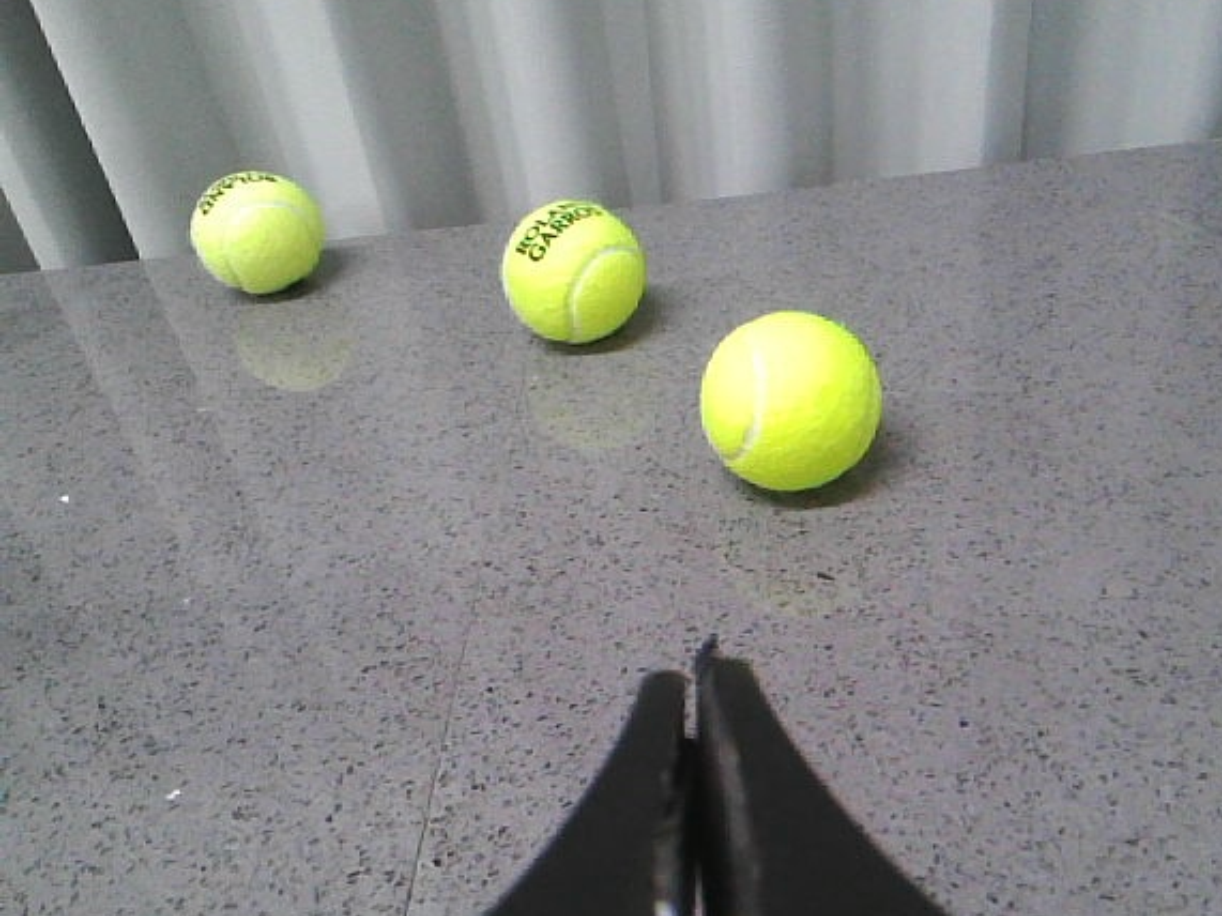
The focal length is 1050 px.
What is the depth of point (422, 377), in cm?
50.5
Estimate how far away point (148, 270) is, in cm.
64.8
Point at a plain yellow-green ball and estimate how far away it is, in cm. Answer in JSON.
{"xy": [792, 384], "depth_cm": 36.7}
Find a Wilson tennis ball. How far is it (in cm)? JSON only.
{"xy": [572, 268], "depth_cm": 47.6}
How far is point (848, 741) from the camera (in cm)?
30.3
